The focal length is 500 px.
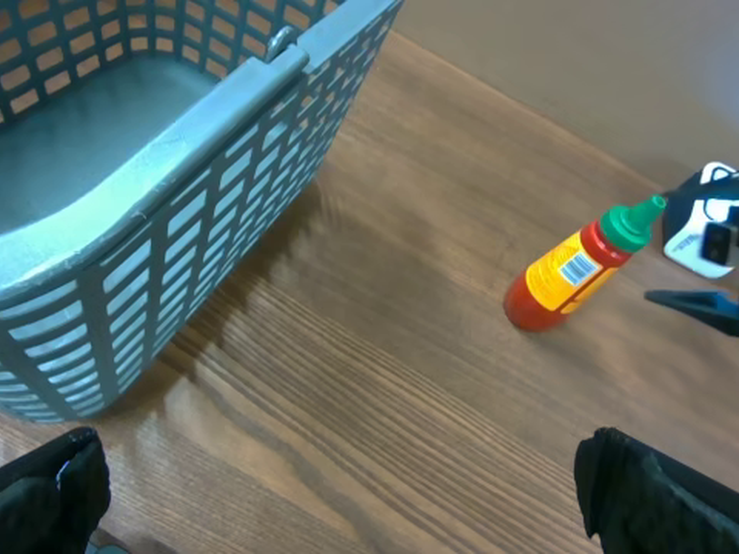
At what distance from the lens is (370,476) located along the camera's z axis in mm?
393

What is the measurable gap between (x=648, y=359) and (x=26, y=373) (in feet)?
1.90

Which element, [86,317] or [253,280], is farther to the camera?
[253,280]

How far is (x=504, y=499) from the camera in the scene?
1.374 feet

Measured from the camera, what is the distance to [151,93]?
49.6cm

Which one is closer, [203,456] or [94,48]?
[203,456]

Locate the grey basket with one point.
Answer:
(163, 293)

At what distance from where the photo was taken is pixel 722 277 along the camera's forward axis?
0.68 m

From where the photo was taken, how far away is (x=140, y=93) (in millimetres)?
491

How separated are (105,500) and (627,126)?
0.80m

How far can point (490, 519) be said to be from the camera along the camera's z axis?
0.41 meters

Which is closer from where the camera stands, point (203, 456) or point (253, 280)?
point (203, 456)

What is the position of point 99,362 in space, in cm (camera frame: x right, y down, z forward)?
(-12.7, 4.0, 22.9)

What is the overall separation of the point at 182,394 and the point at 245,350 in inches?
2.42

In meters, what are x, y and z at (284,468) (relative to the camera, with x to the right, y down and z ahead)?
(-0.065, 0.145, 0.375)

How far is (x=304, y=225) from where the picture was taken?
504mm

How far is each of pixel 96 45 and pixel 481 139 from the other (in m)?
0.46

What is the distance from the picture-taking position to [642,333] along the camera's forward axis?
577 millimetres
